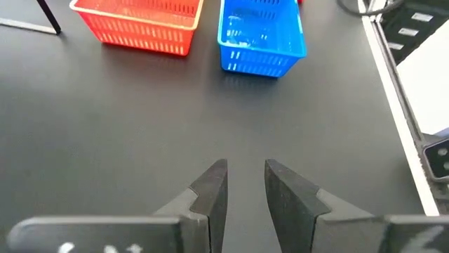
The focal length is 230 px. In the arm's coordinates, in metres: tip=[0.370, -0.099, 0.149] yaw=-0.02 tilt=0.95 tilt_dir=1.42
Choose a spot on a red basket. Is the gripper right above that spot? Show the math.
Red basket: pixel (150, 24)
Spot straight below the gripper: (210, 227)
Gap right in the image ≈ -0.093 m
Gap up in the image ≈ 0.217 m
Image right, in the arm's axes = (cos(yaw), sin(yaw)) = (cos(-0.02), sin(-0.02)) = (1.000, -0.020)
Image up, in the arm's axes = (-sin(yaw), cos(yaw)) = (0.020, 1.000)
Move = gap right * image right + gap up * image up = -0.093 * (1.000, -0.020) + 0.217 * (0.020, 1.000) = (-0.089, 0.219) m
New position = tip + move = (0.370, -0.099) + (-0.089, 0.219) = (0.281, 0.120) m
Distance to move = sqrt((-0.089)^2 + 0.219^2) = 0.236 m
Lined up (within 0.02 m)? 0.236 >= 0.02, so no
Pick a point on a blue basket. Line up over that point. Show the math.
Blue basket: pixel (261, 36)
Spot straight below the gripper: (210, 227)
Gap right in the image ≈ 0.068 m
Gap up in the image ≈ 0.295 m
Image right, in the arm's axes = (cos(yaw), sin(yaw)) = (cos(-0.02), sin(-0.02)) = (1.000, -0.020)
Image up, in the arm's axes = (-sin(yaw), cos(yaw)) = (0.020, 1.000)
Move = gap right * image right + gap up * image up = 0.068 * (1.000, -0.020) + 0.295 * (0.020, 1.000) = (0.074, 0.294) m
New position = tip + move = (0.370, -0.099) + (0.074, 0.294) = (0.444, 0.195) m
Distance to move = sqrt(0.074^2 + 0.294^2) = 0.303 m
Lined up already (within 0.02 m)? 0.303 >= 0.02, so no
